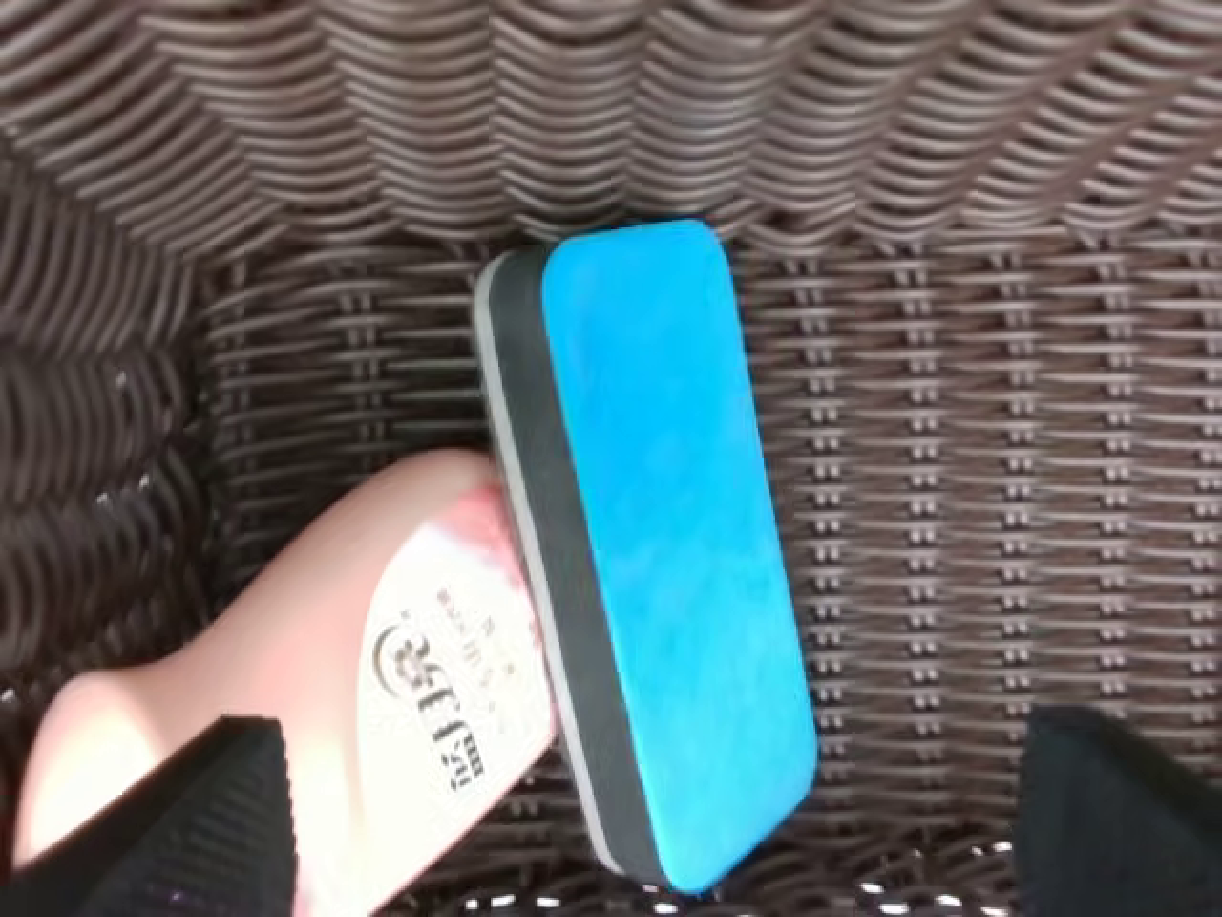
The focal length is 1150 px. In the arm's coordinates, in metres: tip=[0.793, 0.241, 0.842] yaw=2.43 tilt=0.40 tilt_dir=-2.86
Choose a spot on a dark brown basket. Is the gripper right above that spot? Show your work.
Dark brown basket: pixel (961, 195)
Where the gripper would land: (543, 618)
Error right in the image ≈ 0.084 m
Error up in the image ≈ 0.074 m
Image right, in the arm's axes = (cos(yaw), sin(yaw)) = (cos(2.43), sin(2.43)) = (-0.757, 0.653)
Image up, in the arm's axes = (-sin(yaw), cos(yaw)) = (-0.653, -0.757)
Move = error right · image right + error up · image up = 0.084 · (-0.757, 0.653) + 0.074 · (-0.653, -0.757) = (-0.112, -0.001) m
Target = tip + move = (0.793, 0.241) + (-0.112, -0.001) = (0.681, 0.240) m
Length of the move = √((-0.112)² + (-0.001)²) = 0.112 m
Lined up (within 0.02 m)? 0.112 ≥ 0.02, so no
